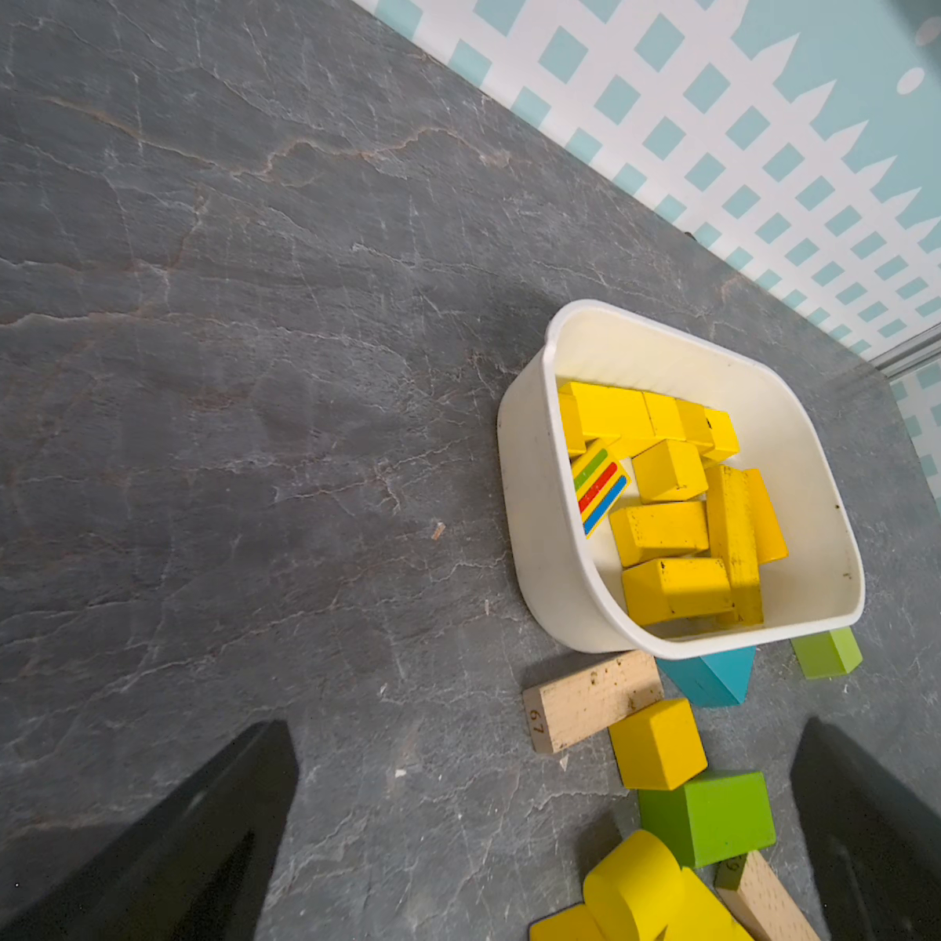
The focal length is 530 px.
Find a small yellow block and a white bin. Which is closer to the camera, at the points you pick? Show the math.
Small yellow block: at (659, 750), depth ≈ 23.1 cm
White bin: at (607, 347), depth ≈ 29.5 cm
Compare the depths: 23.1 < 29.5
Closer: small yellow block
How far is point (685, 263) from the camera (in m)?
0.500
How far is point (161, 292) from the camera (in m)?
0.205
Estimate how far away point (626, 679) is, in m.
0.254
